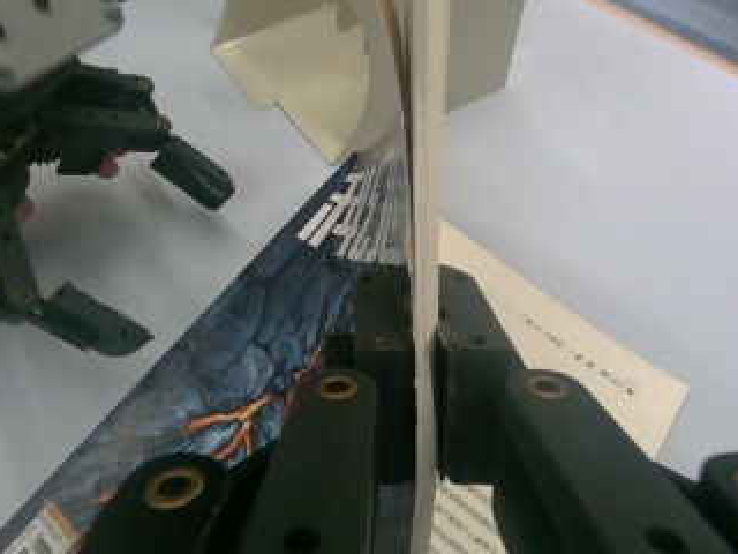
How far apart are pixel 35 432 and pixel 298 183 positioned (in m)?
0.180

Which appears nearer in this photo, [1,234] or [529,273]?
[1,234]

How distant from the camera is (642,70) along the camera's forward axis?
34.4 centimetres

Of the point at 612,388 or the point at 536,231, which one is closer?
the point at 612,388

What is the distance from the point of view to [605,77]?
34.1 centimetres

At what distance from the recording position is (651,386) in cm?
22.1

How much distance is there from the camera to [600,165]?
29.5 cm

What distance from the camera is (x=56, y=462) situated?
0.696ft

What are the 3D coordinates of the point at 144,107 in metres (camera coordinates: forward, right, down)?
(0.250, -0.113, -0.085)

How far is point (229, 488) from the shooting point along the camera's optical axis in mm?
58

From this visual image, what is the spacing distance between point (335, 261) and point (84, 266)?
0.137 metres

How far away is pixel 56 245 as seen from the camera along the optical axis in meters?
0.277

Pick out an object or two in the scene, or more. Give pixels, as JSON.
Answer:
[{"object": "magazine cover", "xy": [420, 171]}]

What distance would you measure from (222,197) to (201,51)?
0.595 feet

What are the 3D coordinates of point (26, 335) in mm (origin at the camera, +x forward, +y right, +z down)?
(247, -170, 29)

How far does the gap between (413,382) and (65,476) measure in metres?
0.197

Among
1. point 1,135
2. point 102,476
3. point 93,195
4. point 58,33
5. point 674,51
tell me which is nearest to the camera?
point 58,33

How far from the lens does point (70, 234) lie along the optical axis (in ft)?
0.924
